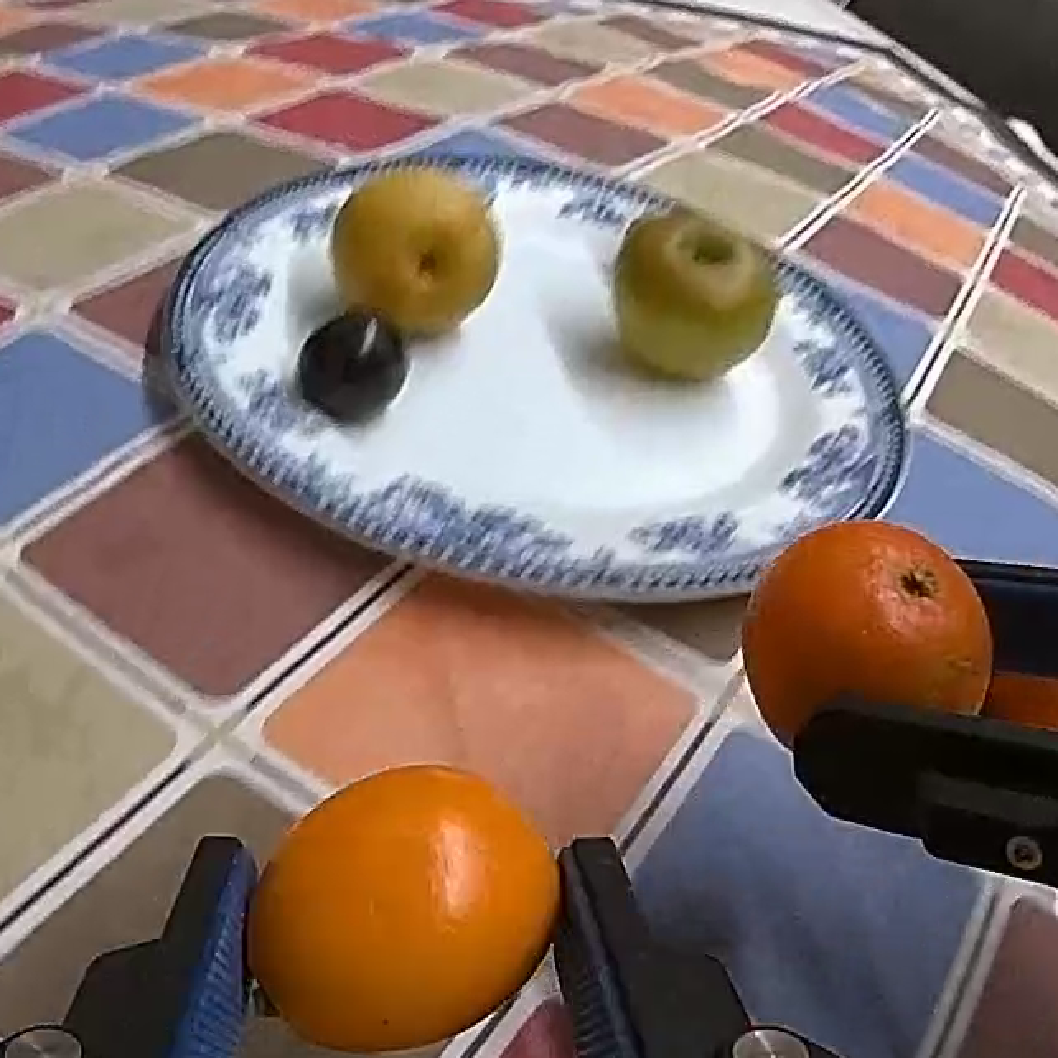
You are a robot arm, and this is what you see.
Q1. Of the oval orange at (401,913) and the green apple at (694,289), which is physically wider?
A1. the green apple

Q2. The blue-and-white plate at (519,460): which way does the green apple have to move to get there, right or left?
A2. left

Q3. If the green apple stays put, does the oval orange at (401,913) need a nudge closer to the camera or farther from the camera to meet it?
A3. farther

